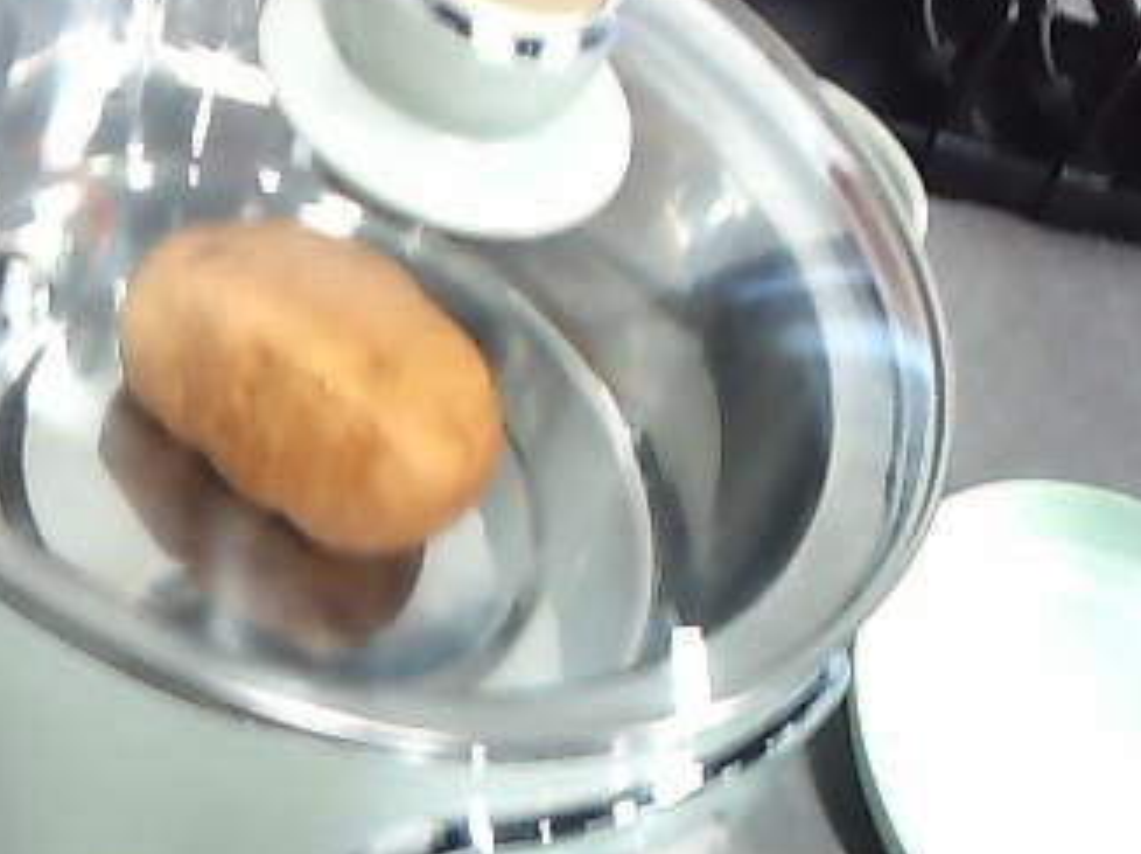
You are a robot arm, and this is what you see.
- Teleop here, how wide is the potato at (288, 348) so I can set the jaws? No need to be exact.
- 6 cm
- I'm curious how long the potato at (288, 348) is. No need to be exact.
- 9 cm
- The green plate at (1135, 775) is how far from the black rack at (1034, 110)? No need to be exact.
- 28 cm
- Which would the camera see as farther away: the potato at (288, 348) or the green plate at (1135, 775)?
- The green plate
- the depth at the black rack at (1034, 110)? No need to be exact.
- 63 cm
